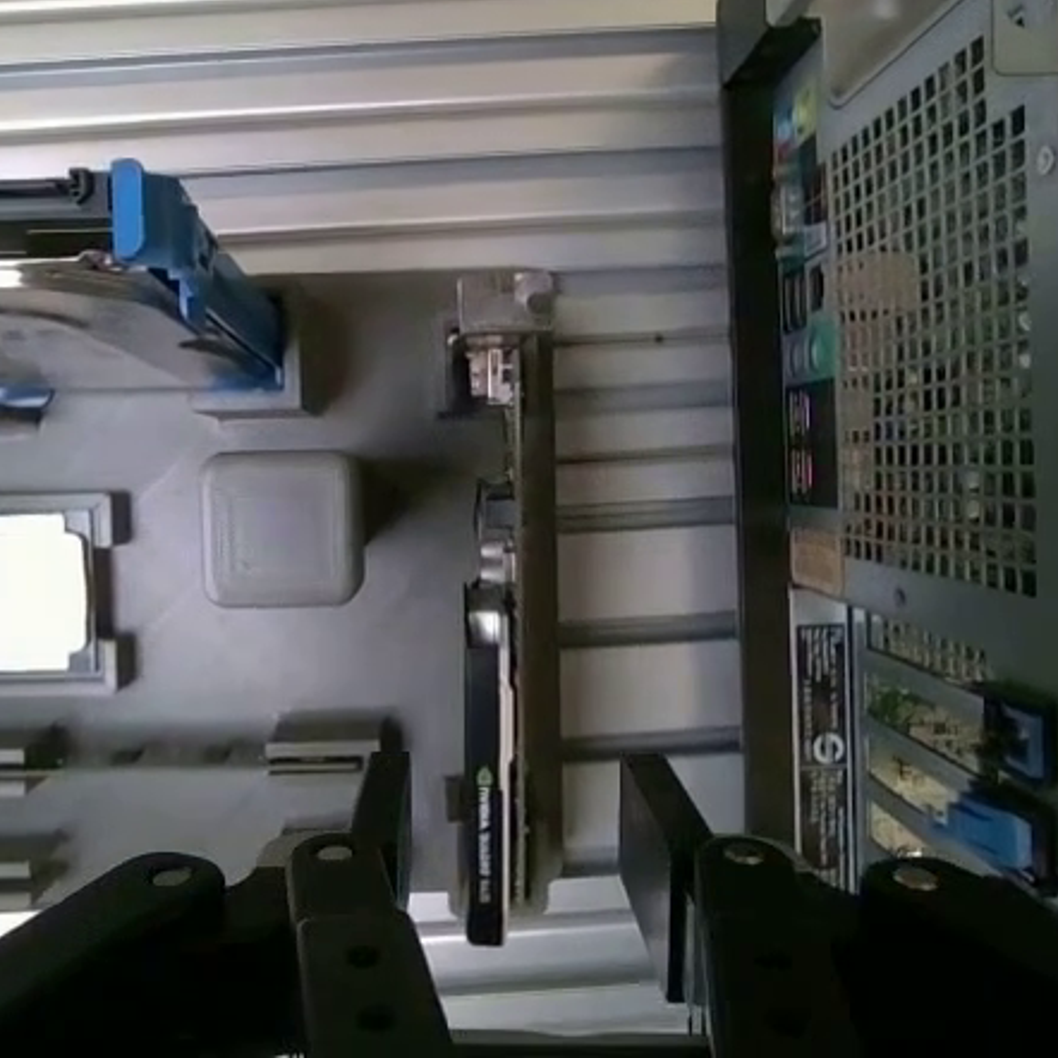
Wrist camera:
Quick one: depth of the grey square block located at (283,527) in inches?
Somewhere near 6.7 inches.

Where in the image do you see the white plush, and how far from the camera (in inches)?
No white plush in view, so I can't say.

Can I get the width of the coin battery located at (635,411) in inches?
I don't see a coin battery.

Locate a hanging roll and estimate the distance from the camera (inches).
I can't spot any hanging roll.

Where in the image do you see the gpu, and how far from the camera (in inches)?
(487,748), 9.4 inches

